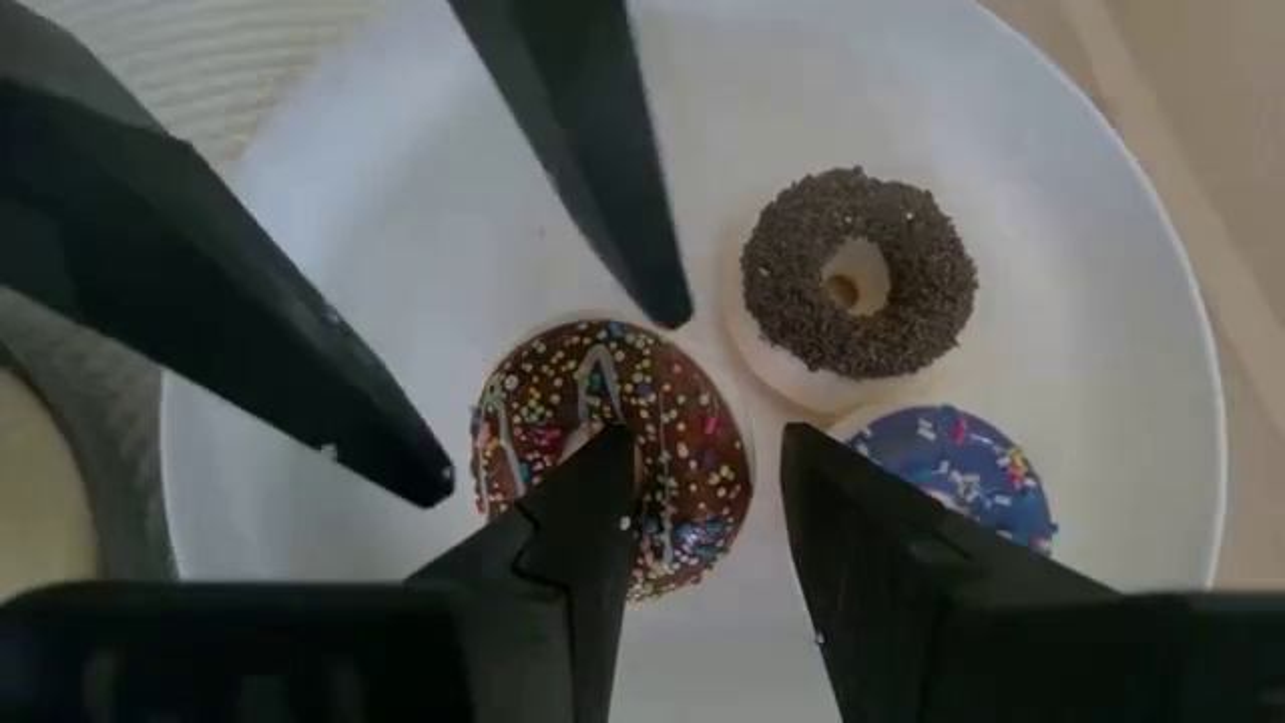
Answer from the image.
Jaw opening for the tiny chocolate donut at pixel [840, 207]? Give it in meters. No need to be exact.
About 0.04 meters.
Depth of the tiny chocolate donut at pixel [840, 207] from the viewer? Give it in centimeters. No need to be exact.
The tiny chocolate donut at pixel [840, 207] sits about 12 centimeters away.
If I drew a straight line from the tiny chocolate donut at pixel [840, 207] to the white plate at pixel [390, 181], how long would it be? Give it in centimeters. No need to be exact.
Close to 9 centimeters.
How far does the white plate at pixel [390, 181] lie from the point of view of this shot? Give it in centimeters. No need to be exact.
Maybe 13 centimeters.
